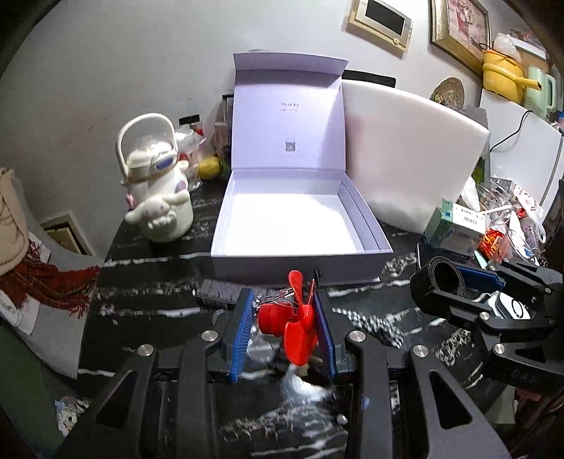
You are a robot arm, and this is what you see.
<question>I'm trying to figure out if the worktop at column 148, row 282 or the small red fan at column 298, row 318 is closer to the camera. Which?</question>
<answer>the small red fan</answer>
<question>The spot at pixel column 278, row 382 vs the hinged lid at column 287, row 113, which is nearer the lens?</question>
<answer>the spot at pixel column 278, row 382</answer>
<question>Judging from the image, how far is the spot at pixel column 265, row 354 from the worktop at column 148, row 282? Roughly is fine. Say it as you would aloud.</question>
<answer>nineteen centimetres</answer>
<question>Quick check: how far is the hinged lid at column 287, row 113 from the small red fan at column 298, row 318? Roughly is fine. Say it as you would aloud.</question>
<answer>thirty-nine centimetres</answer>
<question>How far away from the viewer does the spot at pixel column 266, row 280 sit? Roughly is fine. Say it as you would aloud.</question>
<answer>twenty-seven centimetres</answer>
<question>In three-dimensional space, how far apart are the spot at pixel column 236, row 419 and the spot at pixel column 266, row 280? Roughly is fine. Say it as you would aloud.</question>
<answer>seventeen centimetres</answer>
